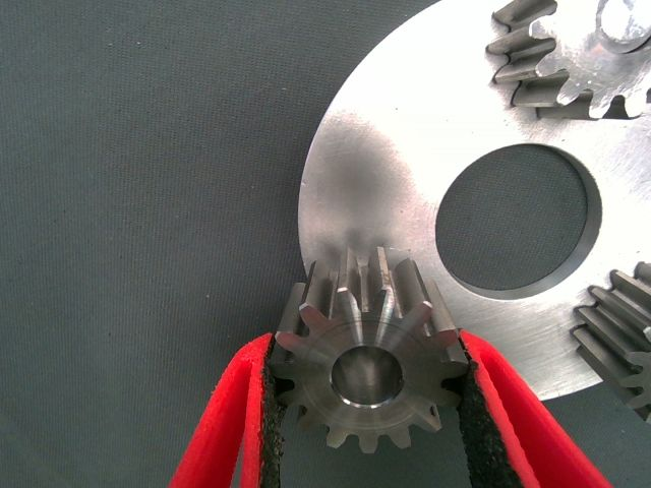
camera depth of the planetary gear near (366,391) = 88 millimeters
camera range to the spot at pixel (434,307) = 86 millimeters
depth to the round silver disc near (396,142) = 108 millimeters
